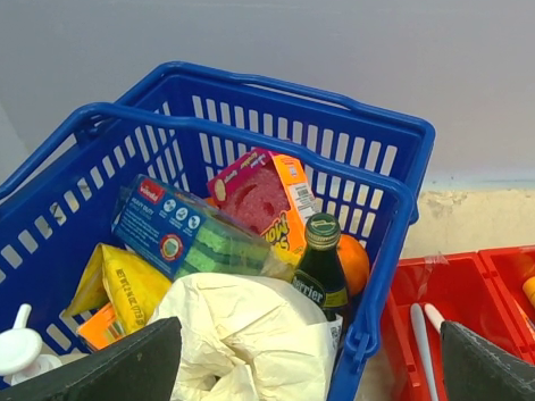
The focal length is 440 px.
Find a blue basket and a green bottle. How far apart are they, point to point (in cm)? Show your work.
Blue basket: at (32, 233), depth ≈ 33.9 cm
Green bottle: at (319, 278), depth ≈ 36.8 cm
Offset across the image ≈ 22.5 cm
Depth offset = 36.8 - 33.9 = 2.9 cm
Total distance = √(offset across the image² + depth offset²) = √(22.5² + 2.9²) = 22.7 cm
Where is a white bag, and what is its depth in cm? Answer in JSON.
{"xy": [256, 364], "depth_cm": 23.7}
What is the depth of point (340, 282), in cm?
37.9
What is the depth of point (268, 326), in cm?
24.2
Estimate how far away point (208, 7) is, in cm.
47.6
